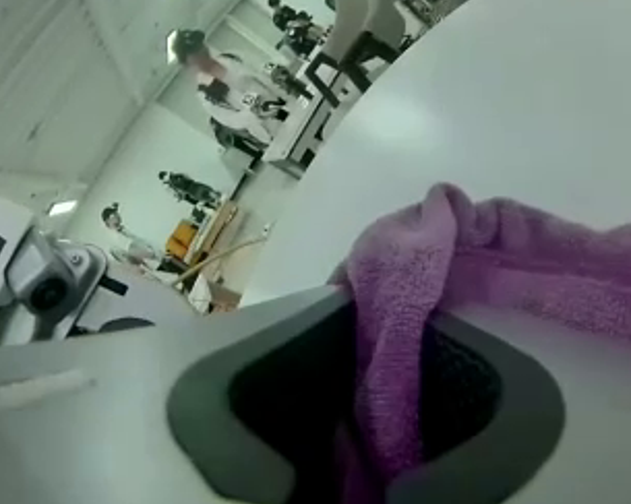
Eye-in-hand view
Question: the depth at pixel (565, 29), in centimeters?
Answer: 9 cm.

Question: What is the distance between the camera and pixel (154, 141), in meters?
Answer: 4.48 m.

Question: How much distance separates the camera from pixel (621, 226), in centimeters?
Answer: 7 cm.

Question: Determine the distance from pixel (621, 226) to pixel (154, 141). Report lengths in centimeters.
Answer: 535 cm.

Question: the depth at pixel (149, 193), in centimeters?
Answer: 467 cm.

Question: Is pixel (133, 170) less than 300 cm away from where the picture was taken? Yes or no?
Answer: No.

